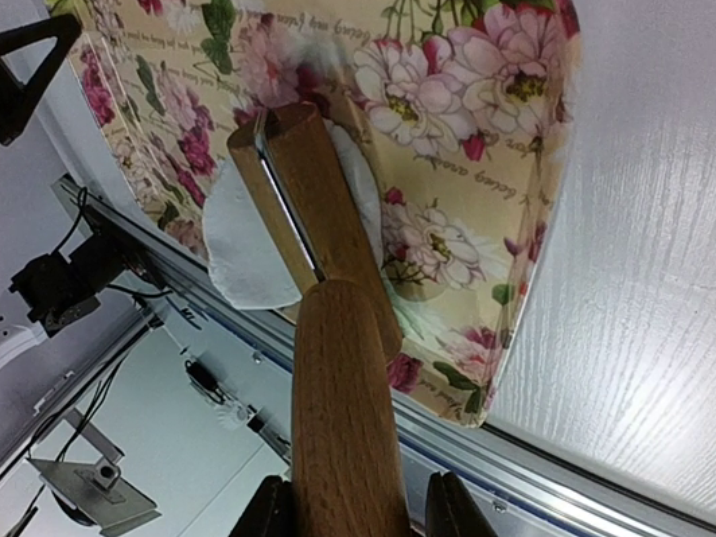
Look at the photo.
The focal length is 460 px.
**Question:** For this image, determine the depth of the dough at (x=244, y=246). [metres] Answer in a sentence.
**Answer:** The dough at (x=244, y=246) appears at a camera distance of 0.164 meters.

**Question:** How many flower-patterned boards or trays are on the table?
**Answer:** Just one.

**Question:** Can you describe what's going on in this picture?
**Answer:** A brown wooden tool with a rounded handle is over a flat white piece on a flower-patterned surface, which sits on a white table with a metal rail, cables and equipment beside it.

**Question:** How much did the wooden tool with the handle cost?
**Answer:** The photo can't tell me that.

